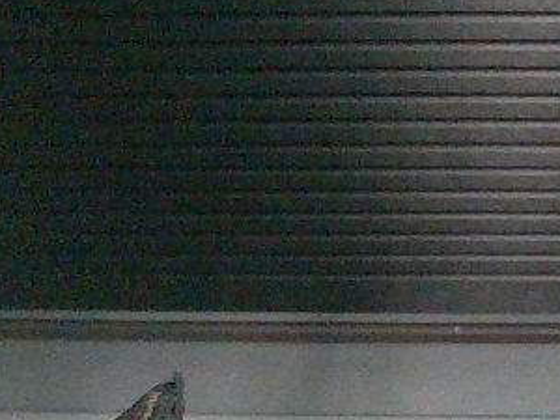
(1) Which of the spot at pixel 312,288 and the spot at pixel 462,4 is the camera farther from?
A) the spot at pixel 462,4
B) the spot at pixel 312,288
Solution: B
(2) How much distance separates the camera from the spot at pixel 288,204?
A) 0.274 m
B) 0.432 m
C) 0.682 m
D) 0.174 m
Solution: C
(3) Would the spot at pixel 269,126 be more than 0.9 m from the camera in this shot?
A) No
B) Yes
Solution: A
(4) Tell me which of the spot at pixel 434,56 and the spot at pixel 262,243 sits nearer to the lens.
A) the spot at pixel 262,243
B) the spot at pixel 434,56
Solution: B
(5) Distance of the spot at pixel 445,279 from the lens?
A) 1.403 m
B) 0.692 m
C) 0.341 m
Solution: B
